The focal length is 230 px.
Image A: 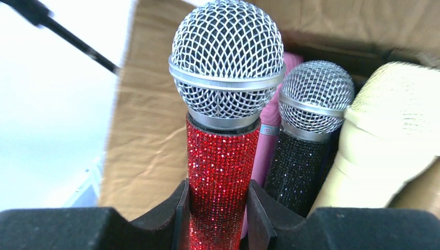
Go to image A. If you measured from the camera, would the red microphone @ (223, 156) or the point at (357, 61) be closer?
the red microphone @ (223, 156)
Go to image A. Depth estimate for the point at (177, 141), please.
174 millimetres
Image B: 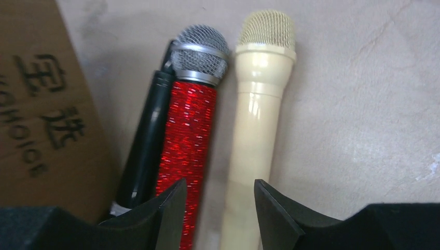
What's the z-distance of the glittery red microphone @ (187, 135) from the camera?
185 millimetres
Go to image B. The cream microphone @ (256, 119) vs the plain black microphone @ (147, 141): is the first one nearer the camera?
yes
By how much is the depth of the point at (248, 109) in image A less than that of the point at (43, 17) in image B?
84 millimetres
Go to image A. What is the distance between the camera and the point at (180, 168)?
178 millimetres
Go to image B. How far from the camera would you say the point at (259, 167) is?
168 millimetres
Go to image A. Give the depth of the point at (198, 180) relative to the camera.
113 millimetres
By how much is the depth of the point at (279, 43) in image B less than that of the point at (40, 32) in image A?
179 millimetres
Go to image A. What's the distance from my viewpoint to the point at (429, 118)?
103 millimetres
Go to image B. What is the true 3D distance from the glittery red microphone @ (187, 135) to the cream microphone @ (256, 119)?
58 millimetres
